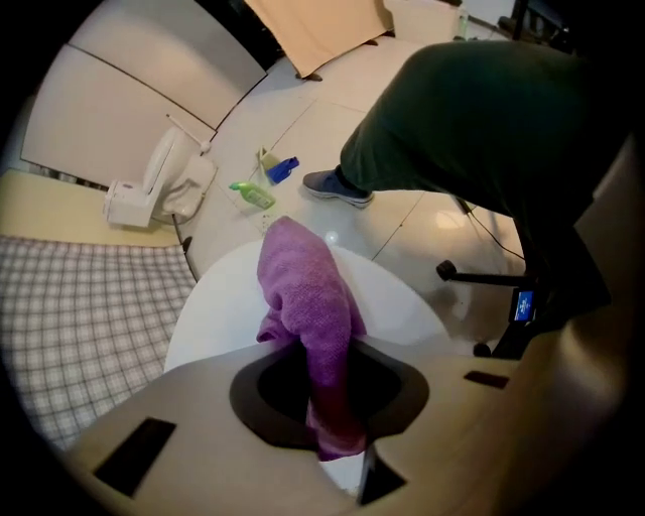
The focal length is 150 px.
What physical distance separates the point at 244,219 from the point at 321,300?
33.01 inches

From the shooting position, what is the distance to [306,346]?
0.086m

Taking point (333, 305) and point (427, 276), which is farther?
point (427, 276)

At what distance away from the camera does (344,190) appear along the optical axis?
54.2 centimetres

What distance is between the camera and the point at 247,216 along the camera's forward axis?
76.1 centimetres

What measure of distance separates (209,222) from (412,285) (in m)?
1.222

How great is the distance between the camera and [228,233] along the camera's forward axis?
803mm

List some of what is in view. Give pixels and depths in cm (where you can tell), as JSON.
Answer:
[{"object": "cloth", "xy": [303, 287], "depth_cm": 9.4}, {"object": "white lid", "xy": [217, 312]}]

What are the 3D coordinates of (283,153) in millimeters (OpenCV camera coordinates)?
(-223, -557, 717)

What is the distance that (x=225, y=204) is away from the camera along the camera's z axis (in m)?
0.835

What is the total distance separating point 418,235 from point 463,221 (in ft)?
0.630

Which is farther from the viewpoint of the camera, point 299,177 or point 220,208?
point 220,208

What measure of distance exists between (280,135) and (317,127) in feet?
0.775

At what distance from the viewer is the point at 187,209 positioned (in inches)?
36.21

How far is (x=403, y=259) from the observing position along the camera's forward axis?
515 mm

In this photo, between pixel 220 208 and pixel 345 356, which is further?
pixel 220 208

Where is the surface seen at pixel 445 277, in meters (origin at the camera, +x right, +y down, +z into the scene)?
(0.411, 0.073, 0.433)

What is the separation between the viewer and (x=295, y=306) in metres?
0.091
